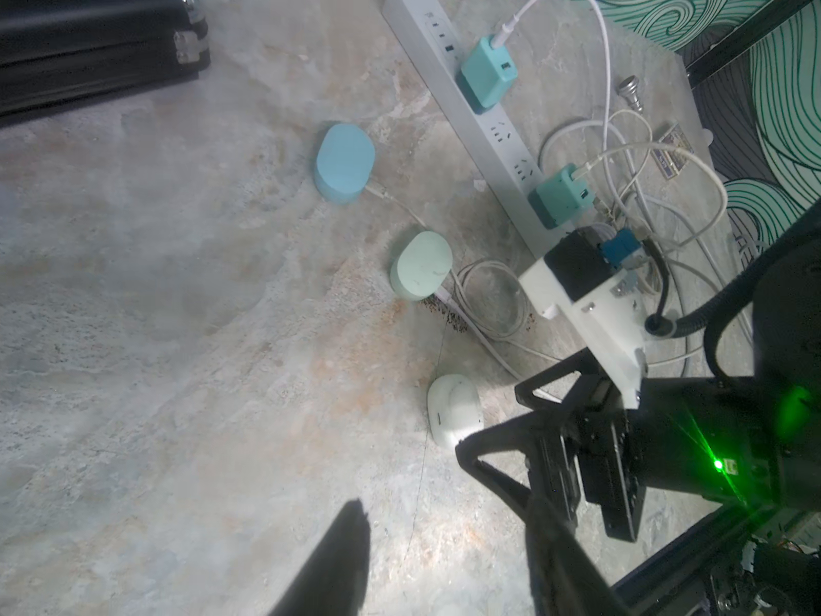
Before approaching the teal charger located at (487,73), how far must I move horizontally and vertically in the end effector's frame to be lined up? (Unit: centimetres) right by 3.8 cm, up by 12.8 cm
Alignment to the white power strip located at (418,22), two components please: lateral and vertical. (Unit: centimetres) left by 2.5 cm, up by 17.2 cm
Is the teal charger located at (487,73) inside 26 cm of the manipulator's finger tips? no
